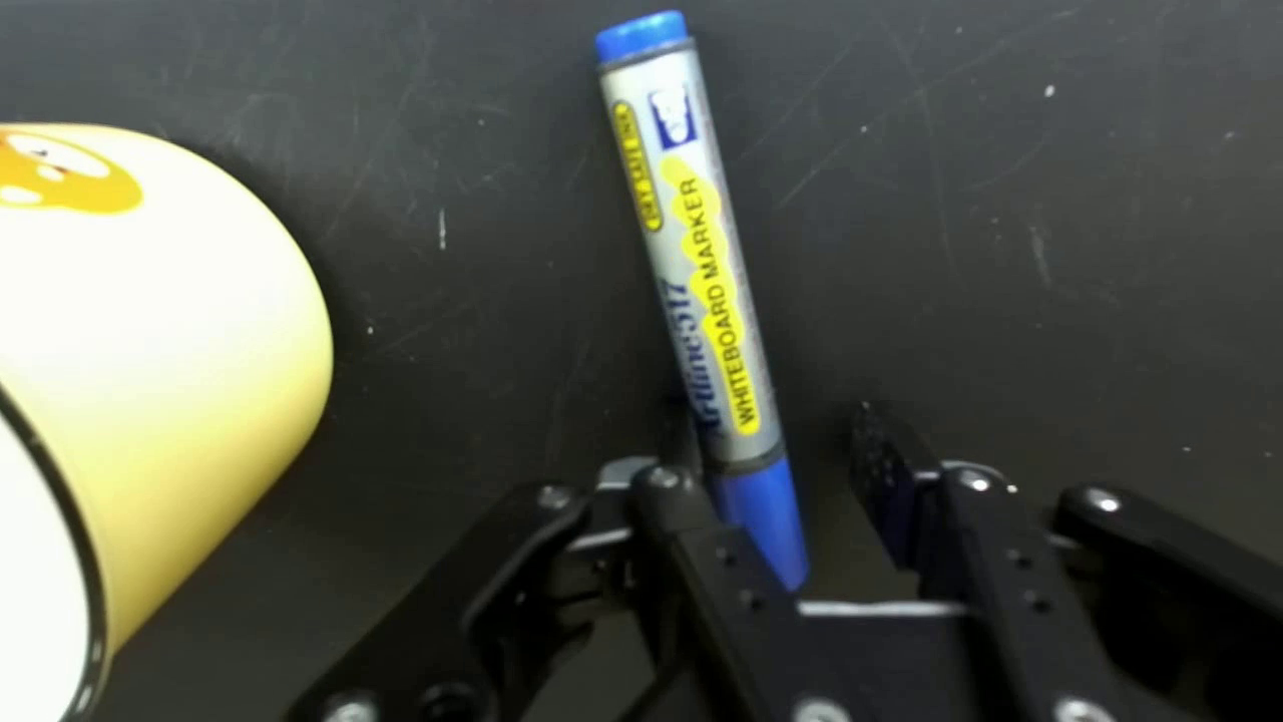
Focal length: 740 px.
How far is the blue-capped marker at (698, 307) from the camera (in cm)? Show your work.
Real size ≈ 1.8 cm
Opposite edges: (665, 315), (751, 296)
Apparent size = √((751 - 665)² + (315 - 296)²) = 88 px
Distance from the camera = focal length × real size / apparent size = 740 × 1.8 / 88 = 15.1 cm
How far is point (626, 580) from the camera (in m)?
0.120
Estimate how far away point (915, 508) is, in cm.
13.4
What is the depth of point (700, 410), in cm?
15.4
